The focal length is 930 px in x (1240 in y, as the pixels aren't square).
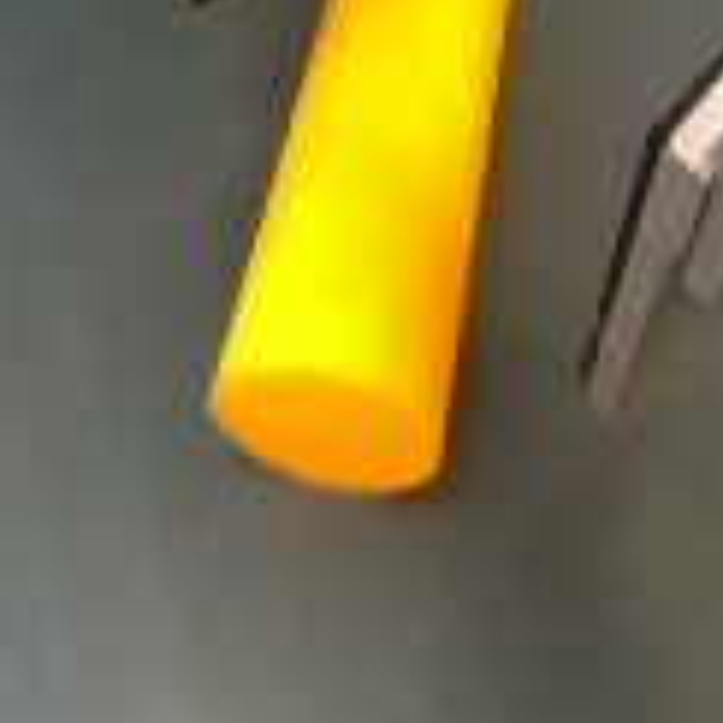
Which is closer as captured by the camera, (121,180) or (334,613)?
(334,613)

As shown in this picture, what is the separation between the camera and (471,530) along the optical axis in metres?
0.141

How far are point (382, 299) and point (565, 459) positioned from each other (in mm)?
37

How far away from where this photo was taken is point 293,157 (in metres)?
0.150

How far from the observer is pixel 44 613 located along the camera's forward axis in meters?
0.136

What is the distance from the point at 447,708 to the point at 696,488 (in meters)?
0.047

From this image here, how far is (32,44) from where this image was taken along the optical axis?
0.196 m

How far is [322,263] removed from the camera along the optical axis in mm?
135

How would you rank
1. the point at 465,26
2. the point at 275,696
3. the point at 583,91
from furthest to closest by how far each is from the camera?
the point at 583,91 > the point at 465,26 > the point at 275,696

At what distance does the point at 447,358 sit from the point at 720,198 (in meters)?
0.045

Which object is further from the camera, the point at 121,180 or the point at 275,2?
the point at 275,2

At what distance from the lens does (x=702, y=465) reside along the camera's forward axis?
0.477 ft

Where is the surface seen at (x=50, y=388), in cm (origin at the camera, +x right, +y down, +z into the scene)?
(-5.2, 0.3, 15.4)

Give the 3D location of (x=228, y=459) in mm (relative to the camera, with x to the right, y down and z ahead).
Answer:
(-21, 12, 147)

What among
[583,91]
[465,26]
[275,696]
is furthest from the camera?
[583,91]

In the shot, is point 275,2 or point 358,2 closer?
point 358,2

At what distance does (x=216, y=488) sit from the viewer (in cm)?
14.5

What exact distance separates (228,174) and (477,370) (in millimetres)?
57

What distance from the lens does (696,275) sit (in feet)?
0.362

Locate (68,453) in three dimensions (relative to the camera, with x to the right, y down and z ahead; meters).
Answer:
(-0.047, 0.011, 0.149)

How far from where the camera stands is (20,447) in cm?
14.9

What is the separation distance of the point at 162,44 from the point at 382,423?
9.7 cm
